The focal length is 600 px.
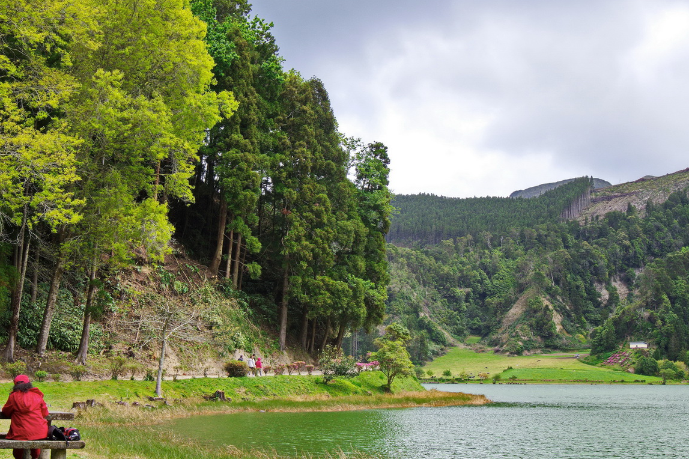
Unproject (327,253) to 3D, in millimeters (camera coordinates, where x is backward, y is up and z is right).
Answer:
(-45536, -1841, -1323)

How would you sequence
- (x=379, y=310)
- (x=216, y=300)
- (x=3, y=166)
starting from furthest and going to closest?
(x=379, y=310)
(x=216, y=300)
(x=3, y=166)

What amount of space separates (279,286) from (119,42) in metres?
26.9

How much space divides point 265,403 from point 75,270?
12.4 meters

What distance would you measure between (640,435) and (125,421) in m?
22.6

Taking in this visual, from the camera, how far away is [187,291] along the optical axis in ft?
126

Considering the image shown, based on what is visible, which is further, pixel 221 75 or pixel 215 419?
pixel 221 75

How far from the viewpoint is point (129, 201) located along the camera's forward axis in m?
26.5

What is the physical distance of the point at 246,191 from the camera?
39.8 meters

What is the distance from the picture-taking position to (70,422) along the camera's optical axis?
63.9ft

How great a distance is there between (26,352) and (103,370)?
11.5ft

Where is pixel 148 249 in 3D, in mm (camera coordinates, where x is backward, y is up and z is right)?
(-26921, -874, -8716)

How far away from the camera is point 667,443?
2488 centimetres

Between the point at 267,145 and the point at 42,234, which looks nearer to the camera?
the point at 42,234

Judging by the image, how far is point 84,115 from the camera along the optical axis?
24.9 m

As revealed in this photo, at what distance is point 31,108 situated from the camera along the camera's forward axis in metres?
24.1

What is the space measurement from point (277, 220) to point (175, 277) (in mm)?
11712

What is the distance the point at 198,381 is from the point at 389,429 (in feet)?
35.6

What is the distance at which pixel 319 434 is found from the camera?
79.0ft

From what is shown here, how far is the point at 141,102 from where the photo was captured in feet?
82.7

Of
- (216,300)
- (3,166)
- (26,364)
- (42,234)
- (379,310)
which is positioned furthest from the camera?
(379,310)

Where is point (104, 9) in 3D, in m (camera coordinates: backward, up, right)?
(-25.77, 9.25, -10.14)
